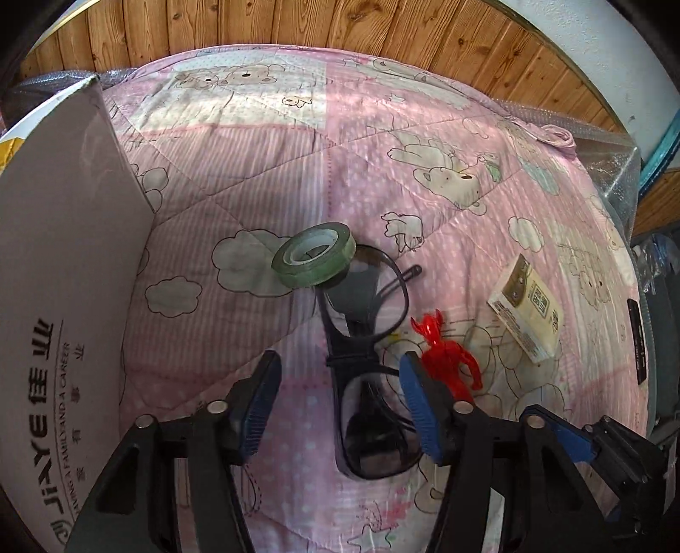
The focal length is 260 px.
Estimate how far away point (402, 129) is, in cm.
24.6
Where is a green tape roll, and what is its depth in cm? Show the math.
Position in the image: (314, 259)
Edge pixels: (278, 274), (353, 237)
Size in pixels = √((353 − 278)² + (274 − 237)²) = 84 px
Real size ≈ 4.7 cm
Depth = focal length × real size ÷ size in pixels = 260 × 4.7 ÷ 84 = 14.5 cm
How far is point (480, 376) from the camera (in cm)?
14.8
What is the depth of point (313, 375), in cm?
13.8
